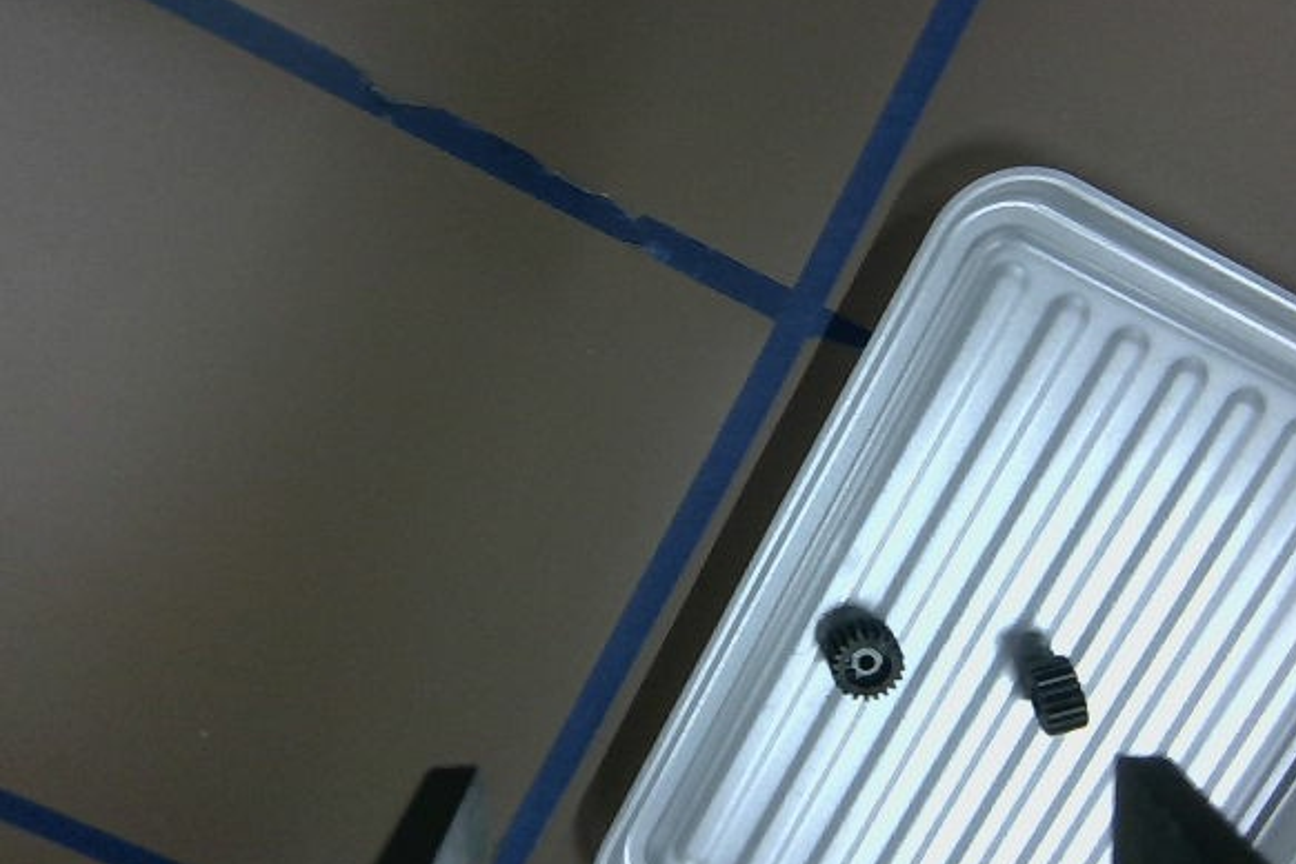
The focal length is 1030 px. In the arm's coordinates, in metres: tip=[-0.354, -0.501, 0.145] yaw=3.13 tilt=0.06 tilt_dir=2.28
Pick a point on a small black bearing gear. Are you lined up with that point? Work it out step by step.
Small black bearing gear: at (861, 651)
Going straight down, the gripper lands at: (739, 548)
Error right in the picture: about 0.033 m
Error up in the picture: about -0.030 m
Picture right, in the arm's axes = (cos(yaw), sin(yaw)) = (cos(3.13), sin(3.13)) = (-1.000, 0.012)
Picture up, in the arm's axes = (-sin(yaw), cos(yaw)) = (-0.012, -1.000)
Move = error right * picture right + error up * picture up = 0.033 * (-1.000, 0.012) + (-0.030) * (-0.012, -1.000) = (-0.033, 0.030) m
New position = tip + move = (-0.354, -0.501) + (-0.033, 0.030) = (-0.387, -0.471) m
Distance to move = sqrt((-0.033)^2 + 0.030^2) = 0.045 m
Lined up (within 0.02 m)? 0.045 >= 0.02, so no
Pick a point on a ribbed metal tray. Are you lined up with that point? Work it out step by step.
Ribbed metal tray: at (1099, 440)
Going straight down, the gripper lands at: (739, 548)
Error right in the picture: about 0.104 m
Error up in the picture: about 0.029 m
Picture right, in the arm's axes = (cos(yaw), sin(yaw)) = (cos(3.13), sin(3.13)) = (-1.000, 0.012)
Picture up, in the arm's axes = (-sin(yaw), cos(yaw)) = (-0.012, -1.000)
Move = error right * picture right + error up * picture up = 0.104 * (-1.000, 0.012) + 0.029 * (-0.012, -1.000) = (-0.104, -0.028) m
New position = tip + move = (-0.354, -0.501) + (-0.104, -0.028) = (-0.458, -0.529) m
Distance to move = sqrt((-0.104)^2 + (-0.028)^2) = 0.108 m
Lined up (within 0.02 m)? 0.108 >= 0.02, so no
